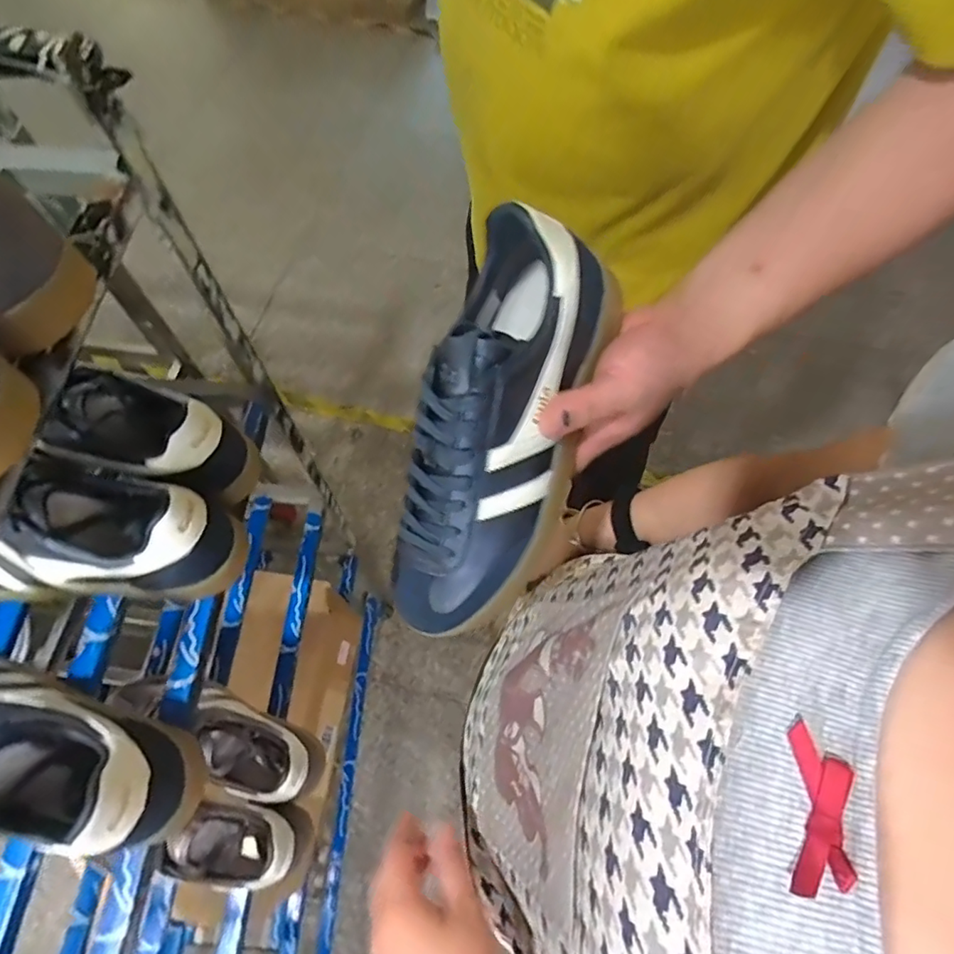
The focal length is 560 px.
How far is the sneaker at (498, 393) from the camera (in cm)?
35.5
